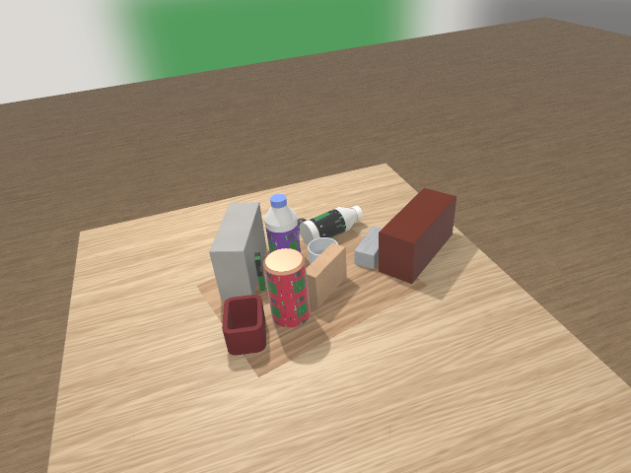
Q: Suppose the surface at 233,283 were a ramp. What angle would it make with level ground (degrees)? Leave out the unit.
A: 90
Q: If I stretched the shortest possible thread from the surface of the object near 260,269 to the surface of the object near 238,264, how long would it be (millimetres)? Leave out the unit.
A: 5
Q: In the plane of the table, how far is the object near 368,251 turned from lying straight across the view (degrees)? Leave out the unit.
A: 62
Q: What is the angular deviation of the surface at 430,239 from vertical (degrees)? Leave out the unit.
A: 0
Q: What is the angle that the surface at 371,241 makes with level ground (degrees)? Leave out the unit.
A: 0
